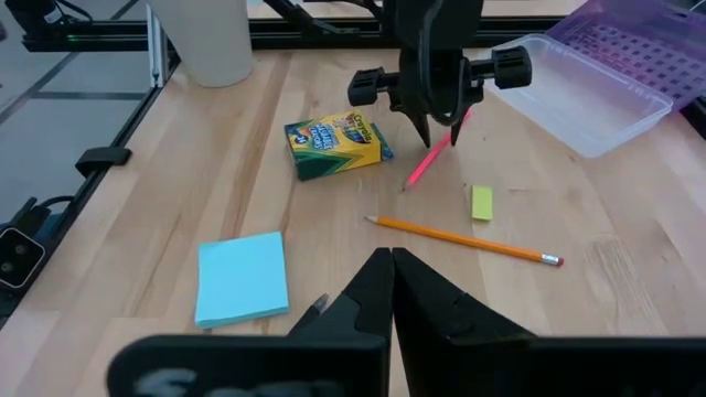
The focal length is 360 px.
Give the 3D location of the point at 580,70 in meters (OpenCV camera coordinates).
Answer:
(0.313, -0.181, 0.490)

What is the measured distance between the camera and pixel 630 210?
0.365 m

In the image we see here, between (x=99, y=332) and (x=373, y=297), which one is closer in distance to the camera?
(x=373, y=297)

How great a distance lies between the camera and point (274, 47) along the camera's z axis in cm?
59.5

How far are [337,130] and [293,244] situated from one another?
14.6 centimetres

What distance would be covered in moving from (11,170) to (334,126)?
1801 mm

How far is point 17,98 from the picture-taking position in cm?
185.5

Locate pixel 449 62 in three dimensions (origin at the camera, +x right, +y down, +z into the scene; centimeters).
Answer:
(7.9, -11.6, 29.8)

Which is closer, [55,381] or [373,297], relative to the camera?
[373,297]

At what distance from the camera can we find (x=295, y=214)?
0.376 m

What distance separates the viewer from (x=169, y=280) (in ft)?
1.085

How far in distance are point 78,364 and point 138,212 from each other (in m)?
0.156

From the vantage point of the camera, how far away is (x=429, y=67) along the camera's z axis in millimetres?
289

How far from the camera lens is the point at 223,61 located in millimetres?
504

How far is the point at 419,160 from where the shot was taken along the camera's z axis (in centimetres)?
42.0

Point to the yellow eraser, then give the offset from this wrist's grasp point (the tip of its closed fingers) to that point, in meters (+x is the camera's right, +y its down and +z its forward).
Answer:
(482, 203), offset (0.122, -0.016, 0.262)

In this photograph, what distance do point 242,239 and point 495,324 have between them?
30.8cm

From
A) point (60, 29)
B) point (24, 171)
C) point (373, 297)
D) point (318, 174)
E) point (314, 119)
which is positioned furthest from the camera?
point (24, 171)
